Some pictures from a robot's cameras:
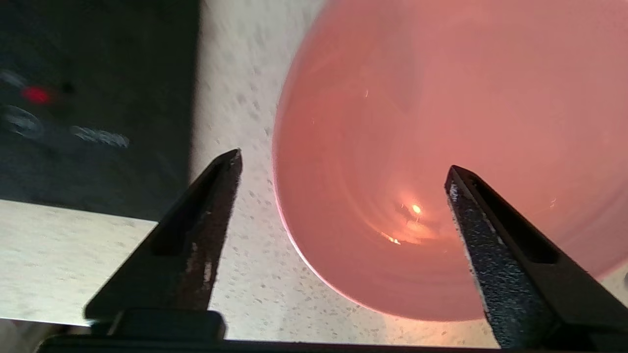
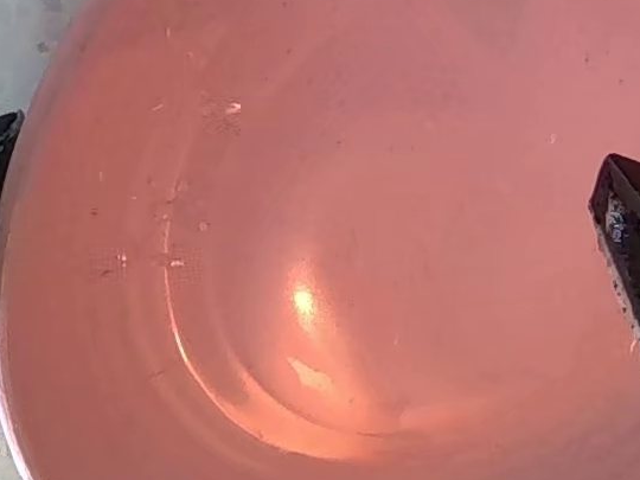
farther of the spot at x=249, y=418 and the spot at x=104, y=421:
the spot at x=249, y=418
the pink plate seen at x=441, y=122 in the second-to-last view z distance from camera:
15 cm
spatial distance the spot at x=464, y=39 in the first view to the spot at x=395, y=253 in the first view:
11 cm
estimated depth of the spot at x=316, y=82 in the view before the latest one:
14 cm
